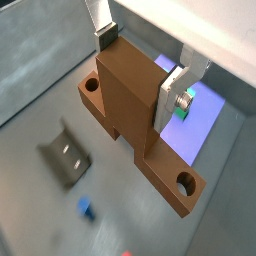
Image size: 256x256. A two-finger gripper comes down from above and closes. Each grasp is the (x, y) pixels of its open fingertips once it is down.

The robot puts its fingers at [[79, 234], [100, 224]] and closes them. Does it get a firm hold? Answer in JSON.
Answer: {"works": false, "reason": "misses"}

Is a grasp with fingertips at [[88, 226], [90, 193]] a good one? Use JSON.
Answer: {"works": true}

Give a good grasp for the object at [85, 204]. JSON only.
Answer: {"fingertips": [[78, 220], [94, 198]]}

